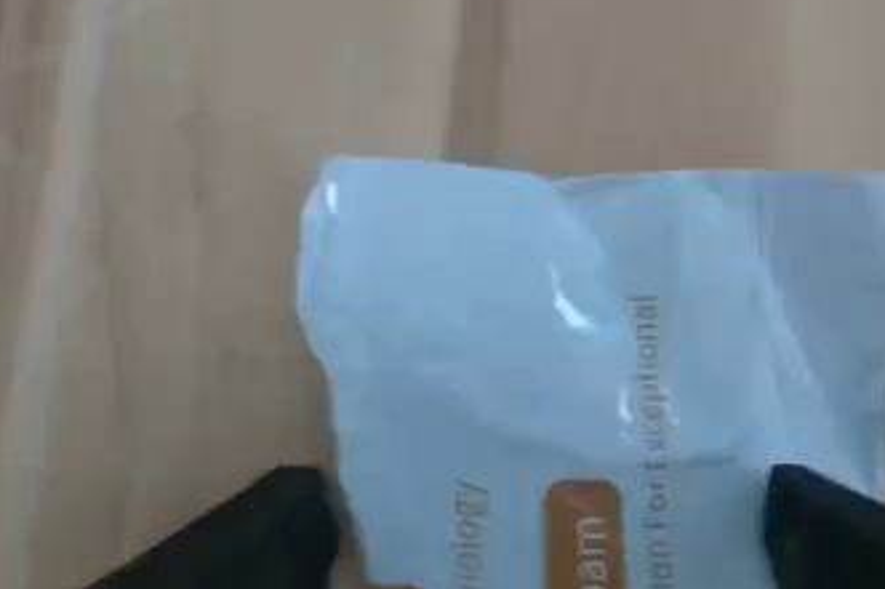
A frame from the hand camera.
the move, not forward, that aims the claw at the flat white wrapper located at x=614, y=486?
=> Right by 6 millimetres, up by 9 millimetres.
